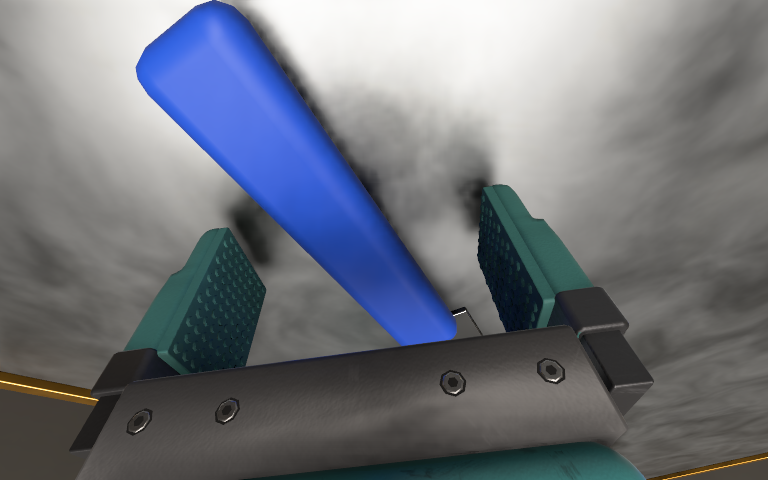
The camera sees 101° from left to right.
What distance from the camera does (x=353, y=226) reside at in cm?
11.4

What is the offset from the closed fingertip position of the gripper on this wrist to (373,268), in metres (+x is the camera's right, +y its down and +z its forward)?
(0.005, 0.010, -0.002)

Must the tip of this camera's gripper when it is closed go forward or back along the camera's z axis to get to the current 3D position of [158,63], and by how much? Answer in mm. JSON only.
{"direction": "back", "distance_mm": 53}

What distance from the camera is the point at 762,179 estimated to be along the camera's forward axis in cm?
13.3

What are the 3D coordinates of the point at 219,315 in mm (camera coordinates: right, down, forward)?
(-55, 25, 107)

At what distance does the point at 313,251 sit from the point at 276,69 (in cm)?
6.2

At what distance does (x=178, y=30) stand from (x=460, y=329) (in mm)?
180

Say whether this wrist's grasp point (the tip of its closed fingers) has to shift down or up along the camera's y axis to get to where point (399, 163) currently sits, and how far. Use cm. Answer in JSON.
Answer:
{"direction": "up", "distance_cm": 3.0}

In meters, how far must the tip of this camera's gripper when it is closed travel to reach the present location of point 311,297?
0.06

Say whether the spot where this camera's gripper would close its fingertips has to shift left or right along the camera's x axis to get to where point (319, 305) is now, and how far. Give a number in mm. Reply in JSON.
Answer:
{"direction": "left", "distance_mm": 26}

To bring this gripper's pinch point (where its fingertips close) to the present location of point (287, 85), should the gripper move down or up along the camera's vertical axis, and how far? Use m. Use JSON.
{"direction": "up", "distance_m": 0.044}

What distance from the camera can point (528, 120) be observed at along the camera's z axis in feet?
0.36

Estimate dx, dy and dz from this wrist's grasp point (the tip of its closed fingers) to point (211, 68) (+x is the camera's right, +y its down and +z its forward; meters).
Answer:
(-0.033, -0.044, -0.052)

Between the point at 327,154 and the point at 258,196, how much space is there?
2.7 centimetres

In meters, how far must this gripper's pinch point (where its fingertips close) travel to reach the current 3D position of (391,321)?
0.05

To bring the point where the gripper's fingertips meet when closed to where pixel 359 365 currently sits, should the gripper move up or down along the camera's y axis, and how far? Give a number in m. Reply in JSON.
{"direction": "down", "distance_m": 0.024}

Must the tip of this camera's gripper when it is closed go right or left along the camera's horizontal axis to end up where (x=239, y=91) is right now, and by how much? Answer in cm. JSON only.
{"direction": "left", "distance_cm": 2.8}

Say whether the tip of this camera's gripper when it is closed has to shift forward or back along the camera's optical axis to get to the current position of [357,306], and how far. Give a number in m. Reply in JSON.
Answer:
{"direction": "forward", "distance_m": 0.045}

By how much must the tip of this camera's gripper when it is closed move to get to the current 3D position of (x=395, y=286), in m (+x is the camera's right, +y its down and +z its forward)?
(0.014, 0.018, 0.007)

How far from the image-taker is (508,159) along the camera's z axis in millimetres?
120
